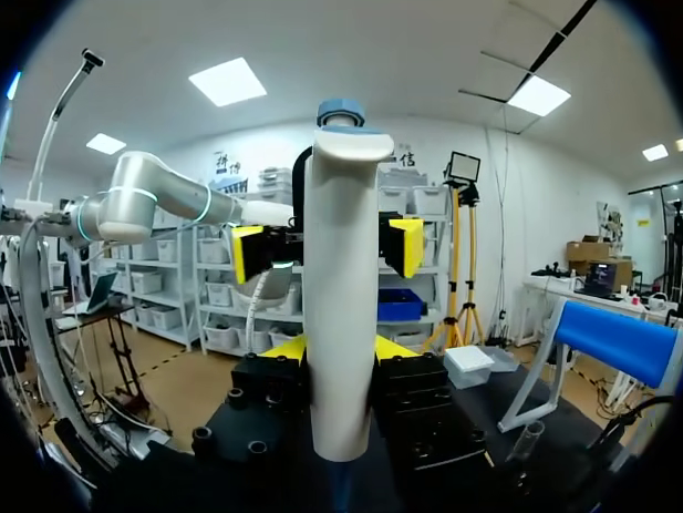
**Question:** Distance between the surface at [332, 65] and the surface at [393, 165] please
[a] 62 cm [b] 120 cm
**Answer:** [b]

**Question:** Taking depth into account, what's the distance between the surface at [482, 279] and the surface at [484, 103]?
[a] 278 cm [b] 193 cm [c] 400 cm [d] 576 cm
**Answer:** [b]

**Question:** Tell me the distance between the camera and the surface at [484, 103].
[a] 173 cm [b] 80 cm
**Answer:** [a]

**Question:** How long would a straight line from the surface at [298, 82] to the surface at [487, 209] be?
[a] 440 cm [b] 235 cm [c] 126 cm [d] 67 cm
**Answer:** [b]

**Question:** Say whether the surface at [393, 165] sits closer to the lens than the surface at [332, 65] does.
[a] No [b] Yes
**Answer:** [a]

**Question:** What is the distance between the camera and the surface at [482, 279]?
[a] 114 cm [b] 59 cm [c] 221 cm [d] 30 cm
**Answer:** [c]

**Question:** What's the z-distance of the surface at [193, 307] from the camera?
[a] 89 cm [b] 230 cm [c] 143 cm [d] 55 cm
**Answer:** [b]

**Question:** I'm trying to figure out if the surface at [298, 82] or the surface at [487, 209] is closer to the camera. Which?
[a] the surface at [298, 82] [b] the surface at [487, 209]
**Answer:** [a]

